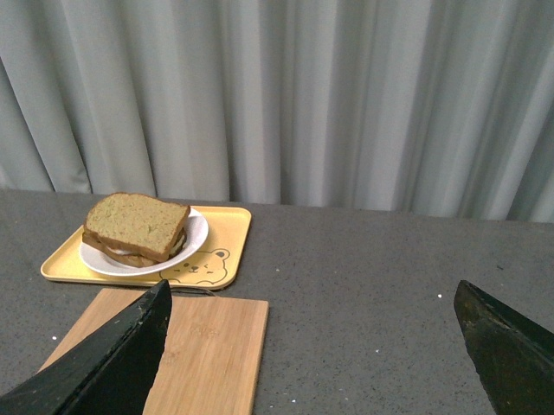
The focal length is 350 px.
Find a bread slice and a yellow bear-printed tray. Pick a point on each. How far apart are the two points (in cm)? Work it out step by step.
Bread slice: pixel (135, 226), depth ≈ 51.9 cm
Yellow bear-printed tray: pixel (210, 268), depth ≈ 54.9 cm
Gap across the image ≈ 12.7 cm
Depth gap = 54.9 − 51.9 = 3.0 cm
Straight-line distance = √(gap across the image² + depth gap²) = √(12.7² + 3.0²) = 13.0 cm
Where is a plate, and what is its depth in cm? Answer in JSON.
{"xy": [95, 258], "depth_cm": 52.3}
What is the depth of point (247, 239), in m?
0.63
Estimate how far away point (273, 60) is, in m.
0.61
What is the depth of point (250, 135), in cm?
67.2
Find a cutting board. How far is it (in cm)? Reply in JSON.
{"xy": [209, 369], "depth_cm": 36.6}
